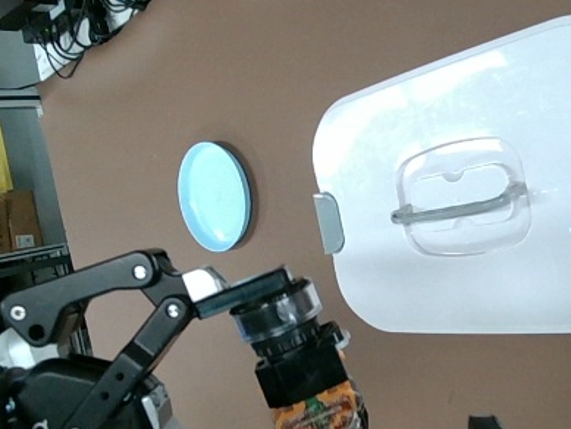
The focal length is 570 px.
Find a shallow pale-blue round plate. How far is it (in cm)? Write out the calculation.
Location: (212, 178)
Endpoints: (214, 144), (214, 250)
Size in the image = 250 - 144 = 106 px
Actual size ~ 18.2 cm
Depth = focal length * actual size / size in the image = 570 * 18.2 / 106 = 97.9 cm
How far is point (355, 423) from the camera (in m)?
0.22
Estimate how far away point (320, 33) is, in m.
0.76
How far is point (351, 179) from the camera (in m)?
0.56
